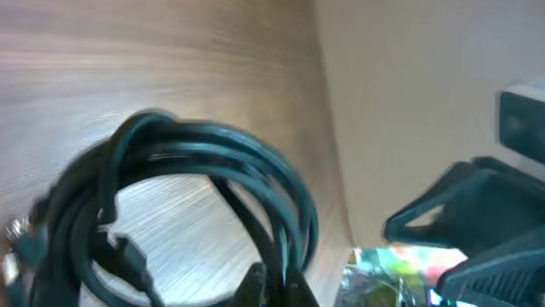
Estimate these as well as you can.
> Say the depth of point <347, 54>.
33.1 in
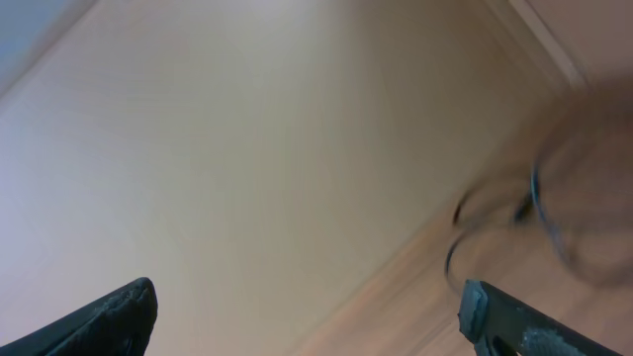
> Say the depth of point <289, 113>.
23.9 in
